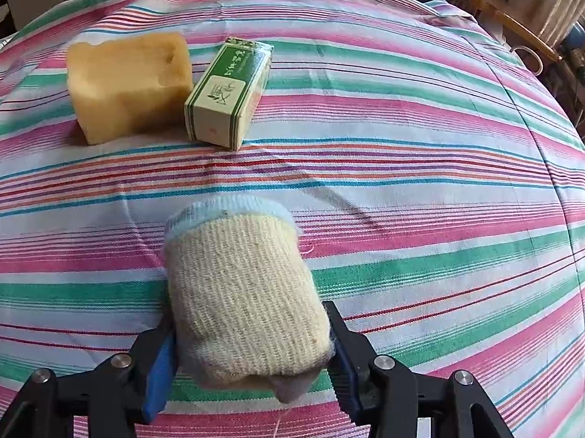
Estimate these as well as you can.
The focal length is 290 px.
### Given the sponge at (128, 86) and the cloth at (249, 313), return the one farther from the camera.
the sponge

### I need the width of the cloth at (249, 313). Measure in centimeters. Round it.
approx. 5 cm

